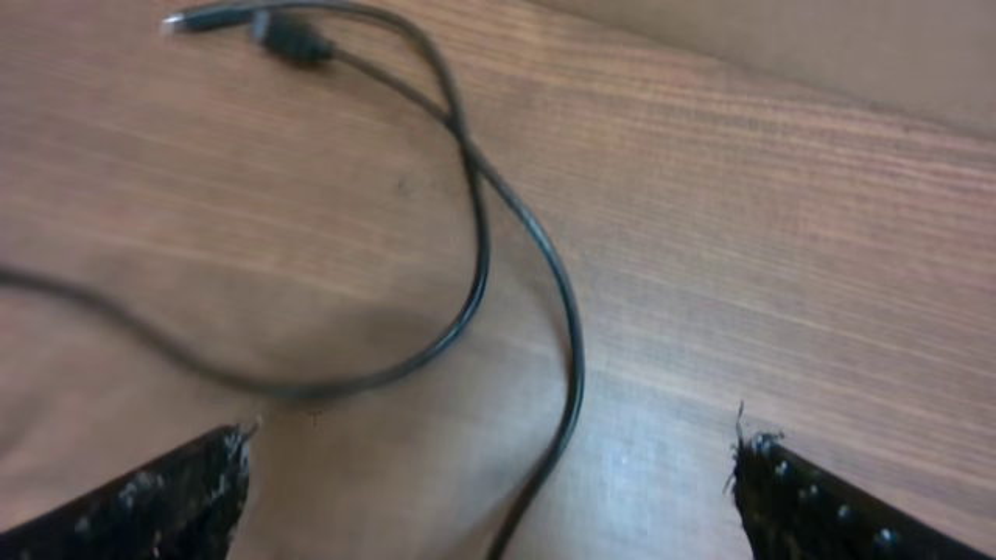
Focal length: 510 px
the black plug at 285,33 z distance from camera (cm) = 22.7
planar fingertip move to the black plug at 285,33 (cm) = left 9.6 and up 7.3
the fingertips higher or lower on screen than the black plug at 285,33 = lower
